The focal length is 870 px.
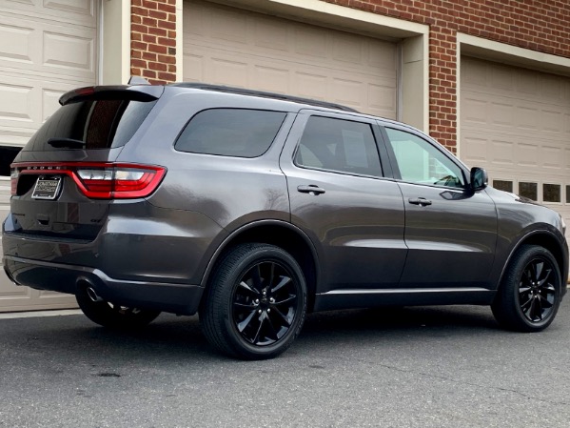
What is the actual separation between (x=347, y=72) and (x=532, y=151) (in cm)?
389

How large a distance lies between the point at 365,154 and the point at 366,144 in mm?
95

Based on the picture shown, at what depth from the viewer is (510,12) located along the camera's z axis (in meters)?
12.6

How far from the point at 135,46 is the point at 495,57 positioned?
6.17 metres

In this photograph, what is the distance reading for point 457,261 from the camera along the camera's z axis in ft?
22.3

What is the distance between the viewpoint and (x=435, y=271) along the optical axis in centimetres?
668

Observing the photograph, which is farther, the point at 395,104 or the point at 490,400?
the point at 395,104

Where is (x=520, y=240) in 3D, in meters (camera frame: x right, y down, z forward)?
(1.97, 0.22, 7.25)

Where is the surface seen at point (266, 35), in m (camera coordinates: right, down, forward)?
(-0.21, -2.06, 10.06)

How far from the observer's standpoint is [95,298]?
517 centimetres

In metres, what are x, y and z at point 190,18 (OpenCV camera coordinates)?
(-1.02, -2.11, 9.40)

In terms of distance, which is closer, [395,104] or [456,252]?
[456,252]

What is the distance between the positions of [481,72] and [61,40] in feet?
21.4

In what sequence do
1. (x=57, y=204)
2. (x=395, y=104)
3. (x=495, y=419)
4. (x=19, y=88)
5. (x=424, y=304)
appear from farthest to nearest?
(x=395, y=104), (x=19, y=88), (x=424, y=304), (x=57, y=204), (x=495, y=419)

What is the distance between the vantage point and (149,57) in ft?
28.2

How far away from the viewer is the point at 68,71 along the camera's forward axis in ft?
27.9

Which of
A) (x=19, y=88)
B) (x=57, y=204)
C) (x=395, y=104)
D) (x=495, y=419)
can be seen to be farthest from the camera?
(x=395, y=104)

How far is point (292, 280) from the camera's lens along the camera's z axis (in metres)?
5.70

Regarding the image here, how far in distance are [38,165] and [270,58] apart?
4.96m

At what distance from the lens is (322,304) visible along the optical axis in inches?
236

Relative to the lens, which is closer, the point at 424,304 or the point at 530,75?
the point at 424,304

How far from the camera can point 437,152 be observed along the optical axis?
23.0 ft

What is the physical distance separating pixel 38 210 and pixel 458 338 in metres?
3.40
